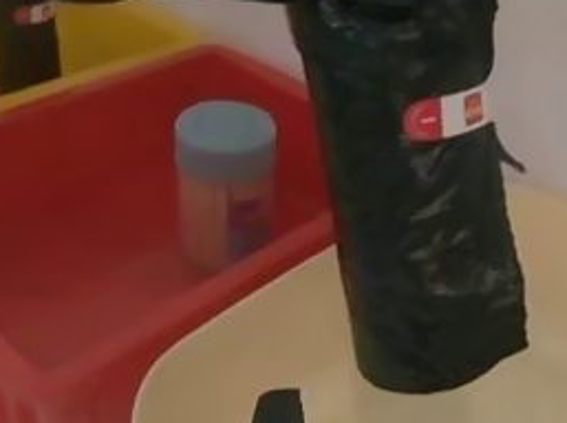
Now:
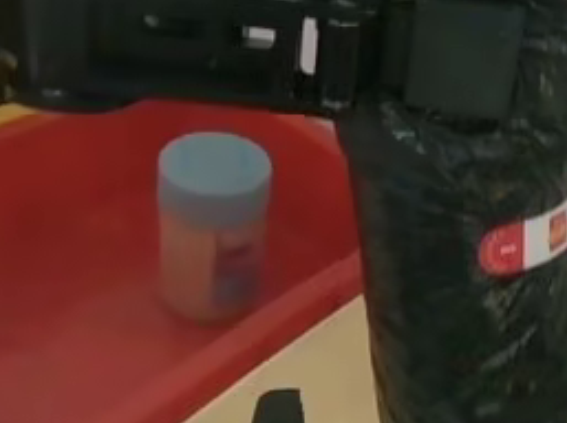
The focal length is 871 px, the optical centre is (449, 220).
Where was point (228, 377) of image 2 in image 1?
[233, 298]
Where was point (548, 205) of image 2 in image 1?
[461, 86]
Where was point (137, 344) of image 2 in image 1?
[161, 290]
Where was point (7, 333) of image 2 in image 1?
[46, 282]
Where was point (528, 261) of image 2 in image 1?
[446, 130]
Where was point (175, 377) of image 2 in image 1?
[187, 299]
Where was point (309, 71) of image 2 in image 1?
out of view
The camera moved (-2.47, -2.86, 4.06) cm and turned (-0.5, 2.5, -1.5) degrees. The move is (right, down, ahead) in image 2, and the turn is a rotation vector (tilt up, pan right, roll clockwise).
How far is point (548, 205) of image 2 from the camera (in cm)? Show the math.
Match in image 1: (461, 86)
Lens distortion: small
With the camera's turn undone = (461, 86) rotated by (0.5, -2.5, 1.5) degrees = (427, 78)
Parallax in y = 78 - 205 = -127 px
Pixels from centre = 78 - 220 = -142 px
Depth = (focal length × move down - pixels from centre × move ahead) / parallax = (871 × (-2.86) - (-142) × 4.06) / (-127) = (-2491.06 - (-576.52)) / (-127) = -1914.54 / (-127) = 15.1 cm
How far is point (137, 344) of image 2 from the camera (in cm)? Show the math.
Match in image 1: (161, 290)
Lens distortion: small
With the camera's turn undone = (161, 290) rotated by (0.5, -2.5, 1.5) degrees = (117, 275)
Parallax in y = 275 - 344 = -69 px
Pixels from centre = 275 - 220 = 55 px
Depth = (focal length × move down - pixels from centre × move ahead) / parallax = (871 × (-2.86) - 55 × 4.06) / (-69) = (-2491.06 - 223.3) / (-69) = -2714.36 / (-69) = 39.3 cm
